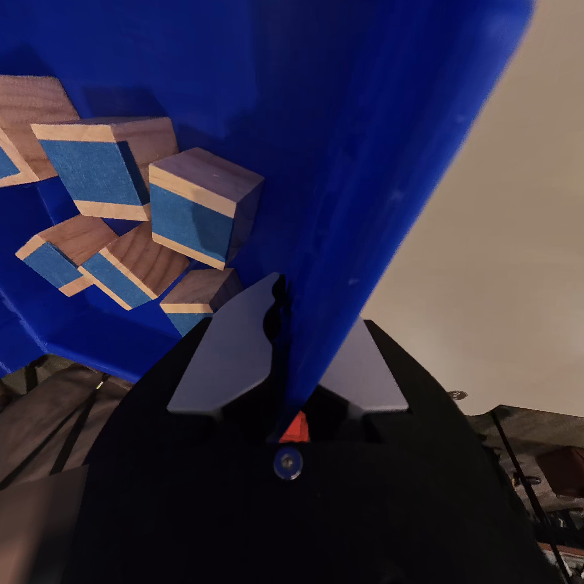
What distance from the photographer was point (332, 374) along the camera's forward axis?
7.4cm

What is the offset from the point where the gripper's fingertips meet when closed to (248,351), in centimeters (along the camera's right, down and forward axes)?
(-1.3, 2.6, -6.4)

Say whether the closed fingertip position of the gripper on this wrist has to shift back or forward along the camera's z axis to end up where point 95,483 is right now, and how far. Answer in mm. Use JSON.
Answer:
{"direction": "back", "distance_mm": 95}

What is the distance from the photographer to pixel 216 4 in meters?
0.097

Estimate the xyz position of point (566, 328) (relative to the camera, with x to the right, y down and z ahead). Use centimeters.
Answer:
(30.5, 4.0, 27.3)

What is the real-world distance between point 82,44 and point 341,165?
0.452 feet

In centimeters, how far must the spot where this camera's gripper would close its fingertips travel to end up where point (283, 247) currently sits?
2.3

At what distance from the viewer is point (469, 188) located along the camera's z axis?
18.6 cm

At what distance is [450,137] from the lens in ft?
0.118

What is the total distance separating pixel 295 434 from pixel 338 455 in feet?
1.109

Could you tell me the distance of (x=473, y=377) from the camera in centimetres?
35.9

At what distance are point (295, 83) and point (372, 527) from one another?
5.68 inches

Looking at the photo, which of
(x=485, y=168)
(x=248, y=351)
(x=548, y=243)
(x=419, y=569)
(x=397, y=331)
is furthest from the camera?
(x=397, y=331)

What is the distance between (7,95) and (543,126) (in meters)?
0.289

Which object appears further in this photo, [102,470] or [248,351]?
[248,351]

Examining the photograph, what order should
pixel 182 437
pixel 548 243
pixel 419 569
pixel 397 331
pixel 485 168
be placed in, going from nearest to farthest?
pixel 419 569
pixel 182 437
pixel 485 168
pixel 548 243
pixel 397 331

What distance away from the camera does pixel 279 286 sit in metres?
0.122

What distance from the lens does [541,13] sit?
4.94 inches

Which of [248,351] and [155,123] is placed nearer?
[248,351]

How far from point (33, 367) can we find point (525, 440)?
13.223 feet

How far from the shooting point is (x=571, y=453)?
2.048 m

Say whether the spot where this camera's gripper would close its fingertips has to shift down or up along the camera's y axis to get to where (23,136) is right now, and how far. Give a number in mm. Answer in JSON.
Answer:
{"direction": "up", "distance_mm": 64}

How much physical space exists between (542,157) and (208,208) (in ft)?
0.734

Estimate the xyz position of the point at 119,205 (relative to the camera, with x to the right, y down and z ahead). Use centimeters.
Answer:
(-8.0, -4.0, 11.5)

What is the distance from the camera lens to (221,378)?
7.2 centimetres

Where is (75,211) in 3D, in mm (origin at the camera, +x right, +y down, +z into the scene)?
(-155, -58, 175)
